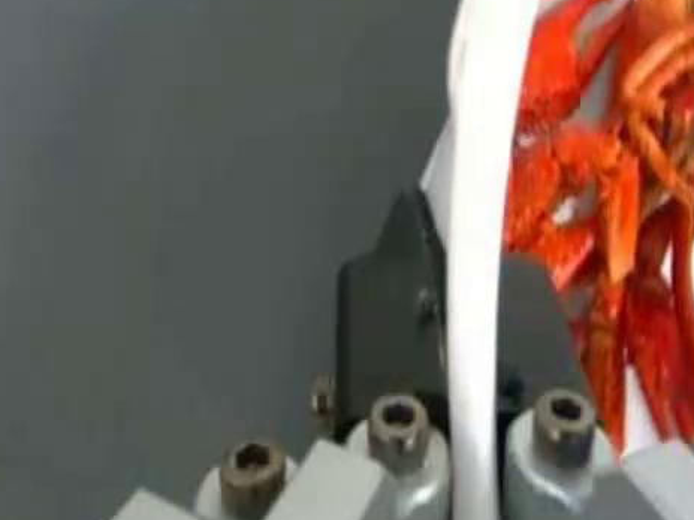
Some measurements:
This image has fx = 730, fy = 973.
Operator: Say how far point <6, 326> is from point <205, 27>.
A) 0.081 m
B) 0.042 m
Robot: A
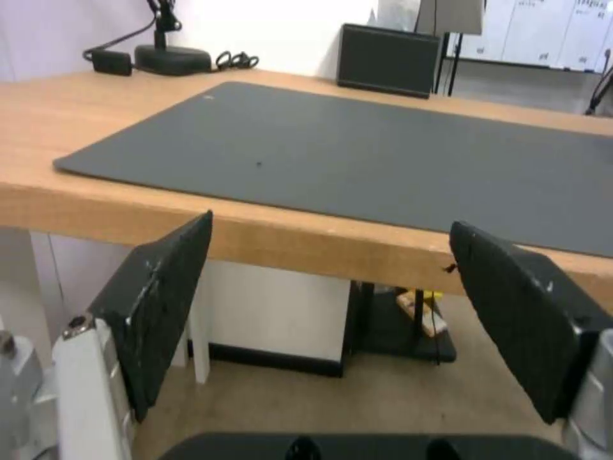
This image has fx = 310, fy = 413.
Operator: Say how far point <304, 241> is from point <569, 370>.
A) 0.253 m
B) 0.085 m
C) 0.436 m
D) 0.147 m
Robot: D
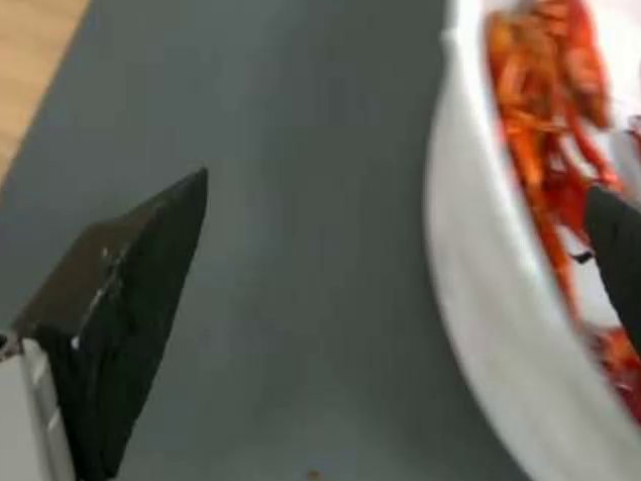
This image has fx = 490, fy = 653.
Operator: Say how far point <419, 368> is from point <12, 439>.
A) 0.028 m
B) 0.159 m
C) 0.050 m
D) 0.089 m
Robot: B
